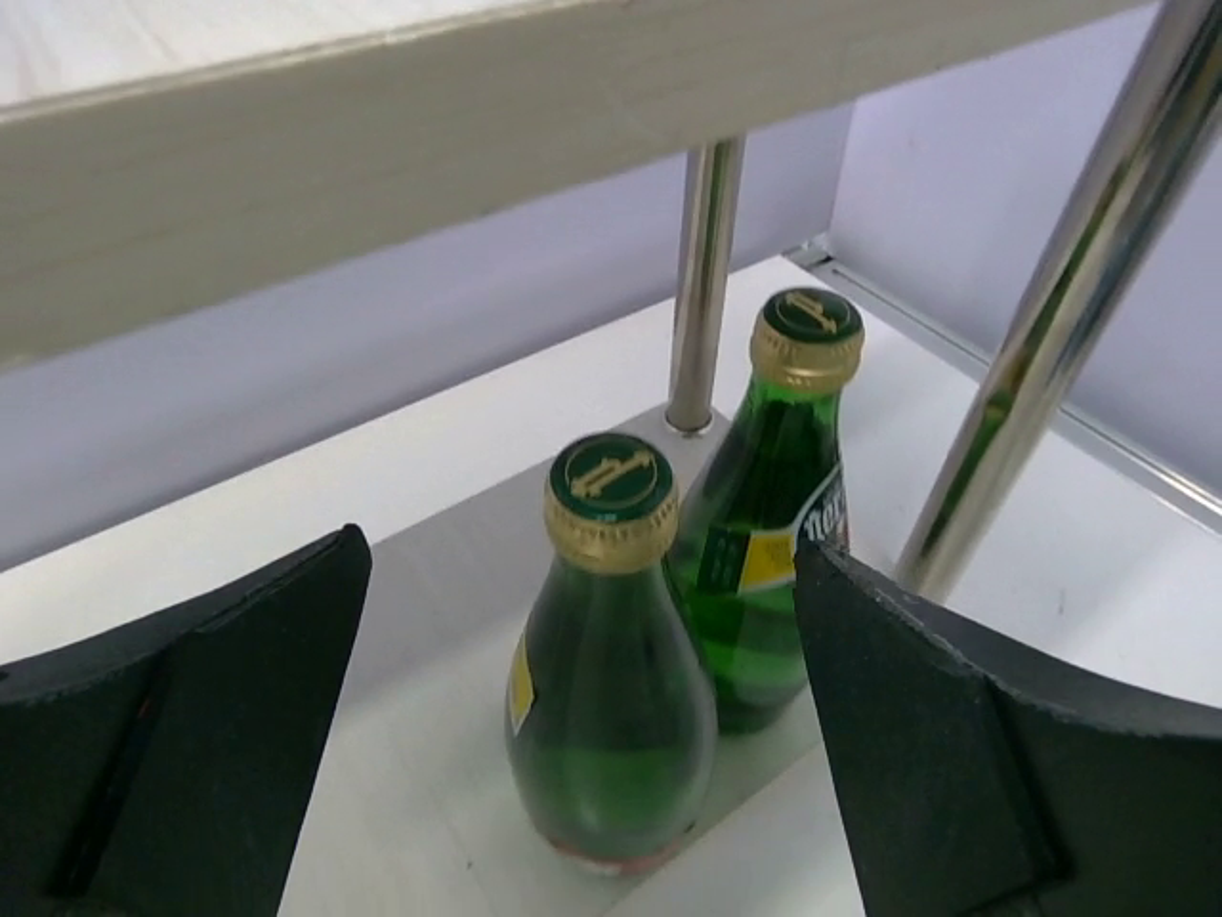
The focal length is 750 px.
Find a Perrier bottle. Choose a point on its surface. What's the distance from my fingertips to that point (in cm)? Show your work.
Where the fingertips would meet: pixel (578, 552), depth ≈ 14.9 cm
Perrier bottle: pixel (608, 711), depth ≈ 18.5 cm
Ahead = object depth - fingertip depth = 18.5 - 14.9 = 3.6 cm
Right of the fingertips ≈ 0.6 cm
Down from the fingertips ≈ 4.4 cm
Total distance = √(ahead² + right² + down²) = √(3.6² + 0.6² + 4.4²) = 5.7 cm
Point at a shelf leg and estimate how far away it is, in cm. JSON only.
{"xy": [1159, 128], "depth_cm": 17.6}
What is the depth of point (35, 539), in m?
0.440
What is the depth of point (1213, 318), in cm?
47.7
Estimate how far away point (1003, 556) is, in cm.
44.2
